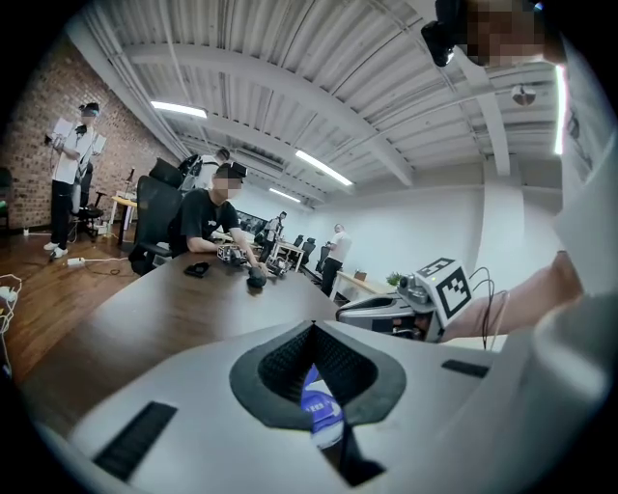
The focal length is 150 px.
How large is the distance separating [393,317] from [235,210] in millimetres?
1077

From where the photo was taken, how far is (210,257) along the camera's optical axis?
0.712m

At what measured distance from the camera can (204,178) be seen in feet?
4.278

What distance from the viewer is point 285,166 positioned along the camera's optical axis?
3.953m

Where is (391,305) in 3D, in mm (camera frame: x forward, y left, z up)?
(189, -118, -84)

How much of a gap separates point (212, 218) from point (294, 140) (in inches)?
111.75

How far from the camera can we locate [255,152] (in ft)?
11.318

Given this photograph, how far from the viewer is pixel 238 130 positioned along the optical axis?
242.6 cm

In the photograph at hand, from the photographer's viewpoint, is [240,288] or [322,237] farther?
[322,237]

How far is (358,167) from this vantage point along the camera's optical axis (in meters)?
2.913

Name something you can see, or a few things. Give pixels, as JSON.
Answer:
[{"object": "pack", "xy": [322, 413]}]

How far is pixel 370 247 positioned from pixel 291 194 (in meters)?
3.496

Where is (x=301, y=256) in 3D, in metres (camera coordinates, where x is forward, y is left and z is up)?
(3.850, 0.235, -0.211)

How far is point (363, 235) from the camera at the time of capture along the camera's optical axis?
10.386 feet

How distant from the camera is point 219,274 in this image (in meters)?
0.565

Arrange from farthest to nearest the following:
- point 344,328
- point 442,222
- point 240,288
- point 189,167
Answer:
point 442,222, point 189,167, point 240,288, point 344,328

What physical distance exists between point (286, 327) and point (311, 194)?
202.33 inches

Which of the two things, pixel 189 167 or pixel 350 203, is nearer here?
pixel 189 167
